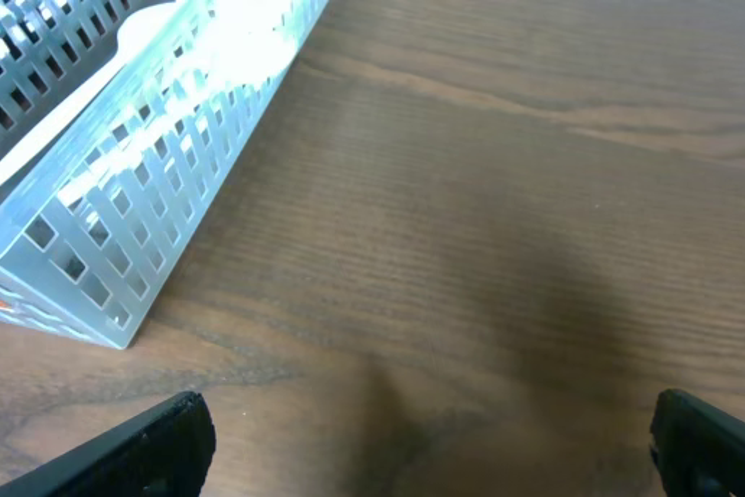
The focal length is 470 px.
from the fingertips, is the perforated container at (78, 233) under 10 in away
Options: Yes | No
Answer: Yes
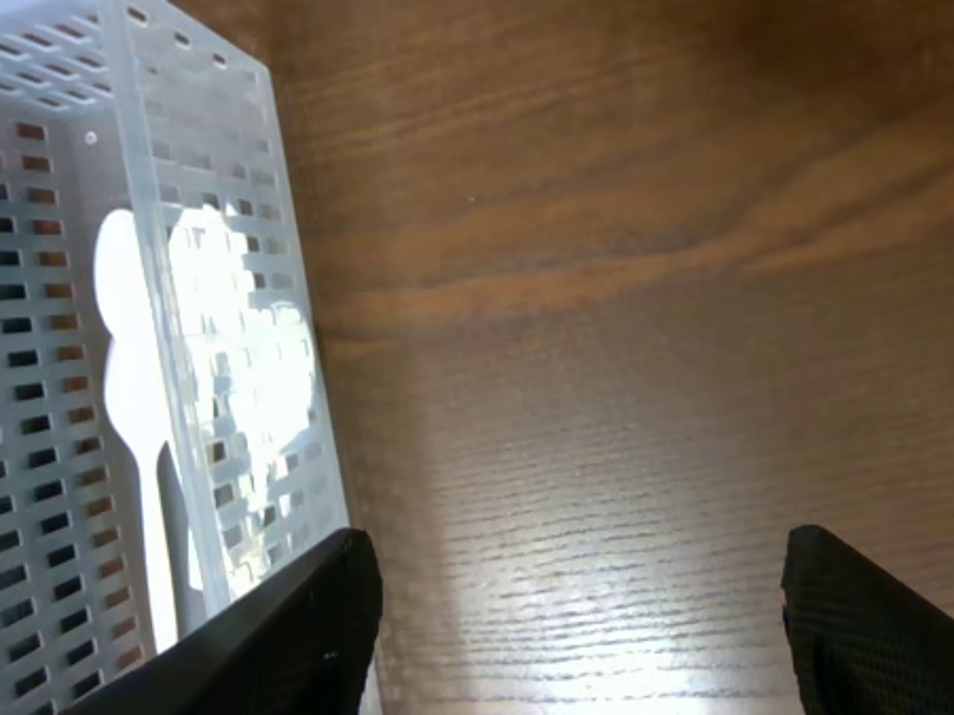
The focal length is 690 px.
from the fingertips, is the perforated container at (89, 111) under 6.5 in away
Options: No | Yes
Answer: No
